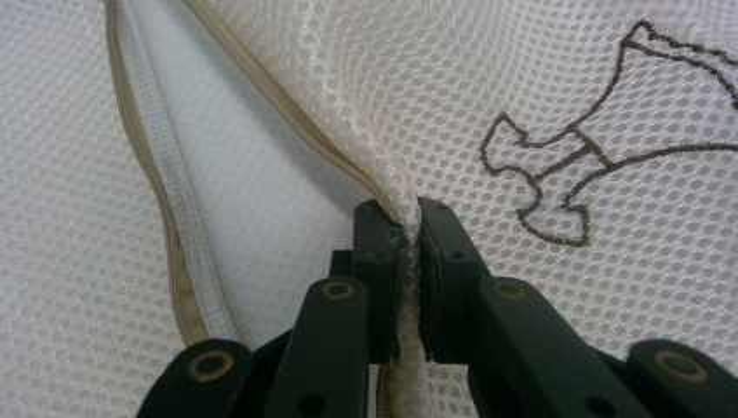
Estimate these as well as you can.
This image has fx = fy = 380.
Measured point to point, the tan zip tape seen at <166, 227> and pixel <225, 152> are 0.032 m apart.
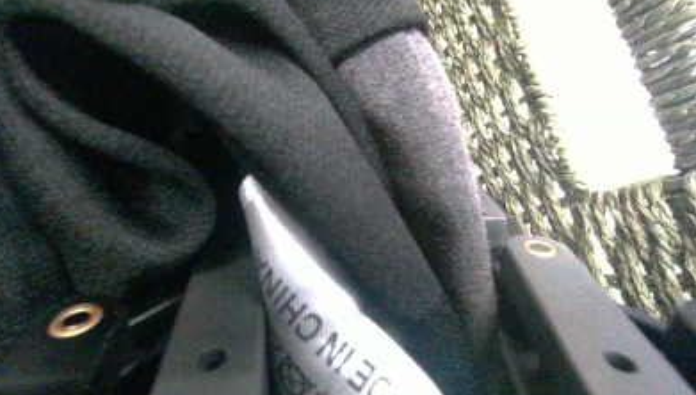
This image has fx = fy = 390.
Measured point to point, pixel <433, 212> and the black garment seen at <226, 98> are 0.039 m apart.
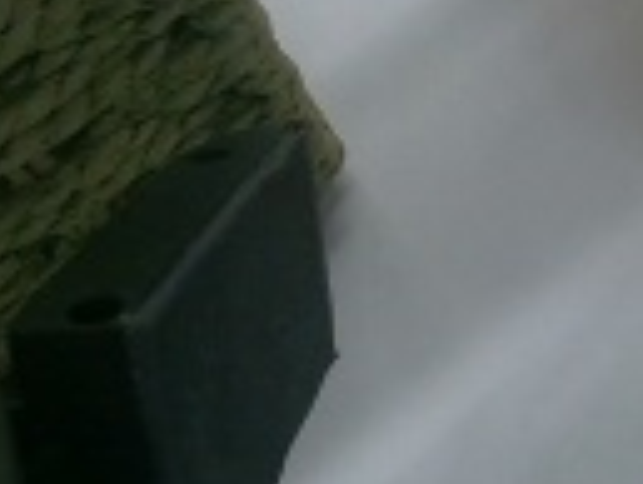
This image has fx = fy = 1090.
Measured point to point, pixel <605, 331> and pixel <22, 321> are 0.082 m apart.
